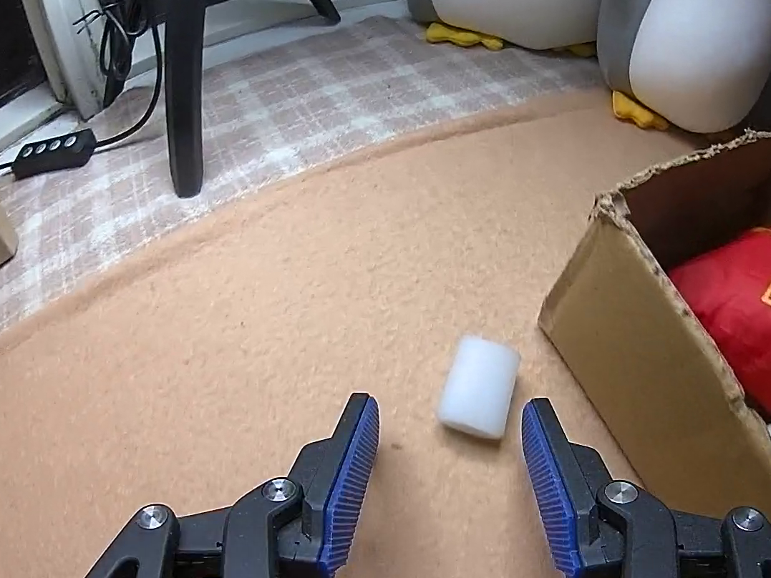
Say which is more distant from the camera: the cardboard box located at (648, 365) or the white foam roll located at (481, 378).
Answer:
the white foam roll
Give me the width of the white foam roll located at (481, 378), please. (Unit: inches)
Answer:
about 0.8 in
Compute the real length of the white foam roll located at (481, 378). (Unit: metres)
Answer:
about 0.030 m
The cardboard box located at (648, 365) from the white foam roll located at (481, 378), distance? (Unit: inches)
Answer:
about 2.1 in
